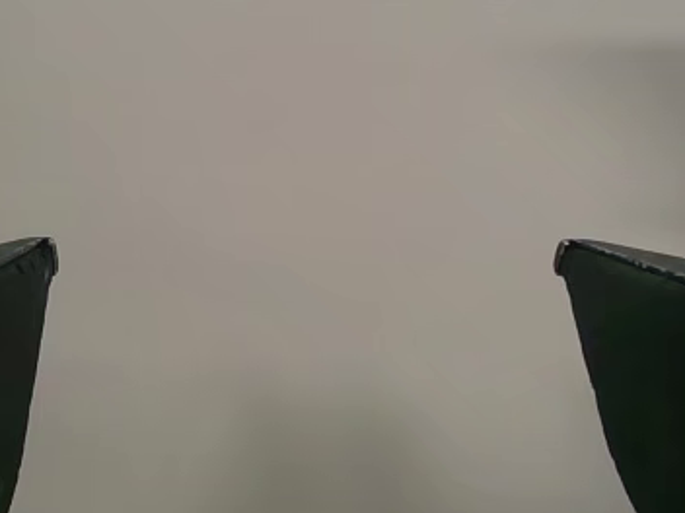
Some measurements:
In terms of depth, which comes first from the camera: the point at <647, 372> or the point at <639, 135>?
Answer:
point at <647, 372>
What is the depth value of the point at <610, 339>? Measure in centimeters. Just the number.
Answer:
9.5
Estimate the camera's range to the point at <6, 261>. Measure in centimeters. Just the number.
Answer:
8.2
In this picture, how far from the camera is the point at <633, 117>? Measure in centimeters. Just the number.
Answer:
27.3
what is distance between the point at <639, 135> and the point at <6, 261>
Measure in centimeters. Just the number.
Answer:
23.1
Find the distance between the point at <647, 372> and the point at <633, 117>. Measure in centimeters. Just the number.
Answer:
20.6
